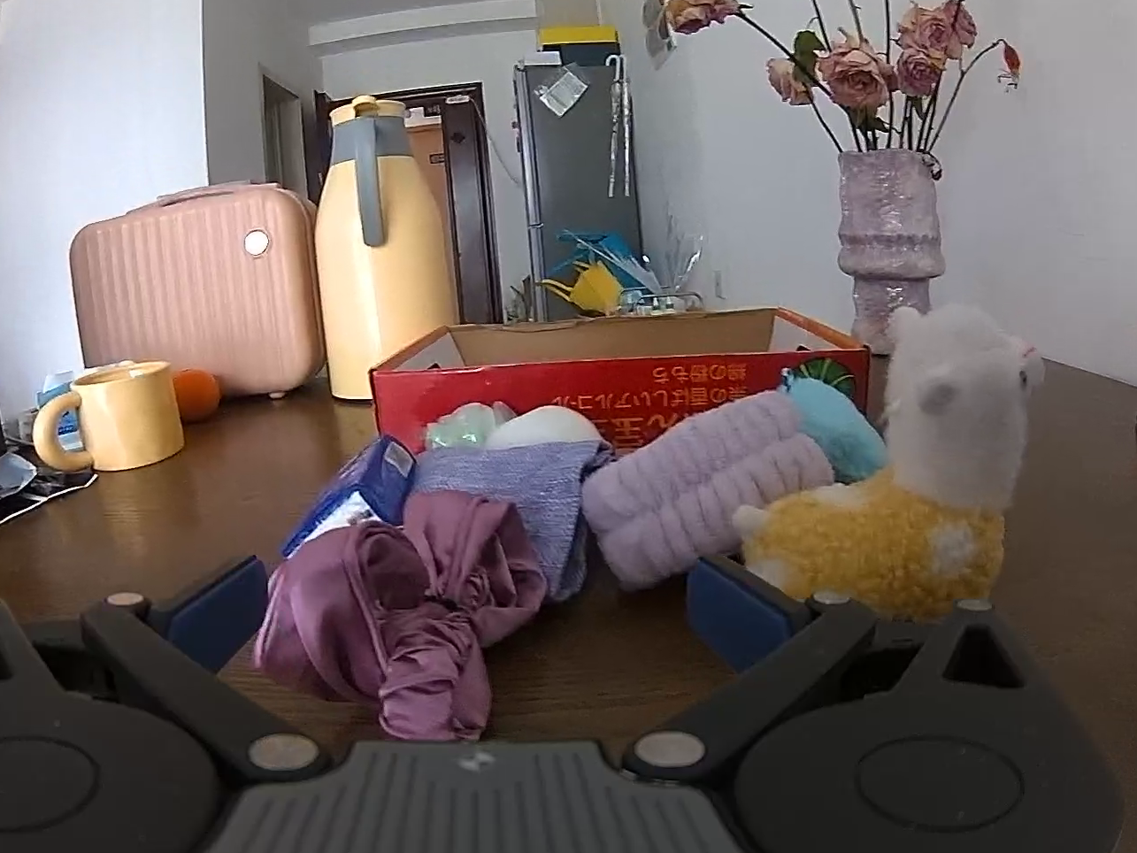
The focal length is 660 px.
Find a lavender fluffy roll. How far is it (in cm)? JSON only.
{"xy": [706, 504], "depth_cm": 23.8}
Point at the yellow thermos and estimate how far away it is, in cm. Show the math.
Location: (374, 257)
Opposite edges: (316, 253), (446, 238)
Size in pixels = √((446 − 316)² + (253 − 238)²) = 131 px
Real size ≈ 13.6 cm
Depth = focal length × real size ÷ size in pixels = 660 × 13.6 ÷ 131 = 68.5 cm
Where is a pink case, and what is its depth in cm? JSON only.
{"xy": [197, 301], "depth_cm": 69.0}
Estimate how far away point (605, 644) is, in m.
0.231
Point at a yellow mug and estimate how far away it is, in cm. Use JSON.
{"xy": [126, 416], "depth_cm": 49.8}
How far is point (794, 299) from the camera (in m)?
1.449
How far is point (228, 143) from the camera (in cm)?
296.5
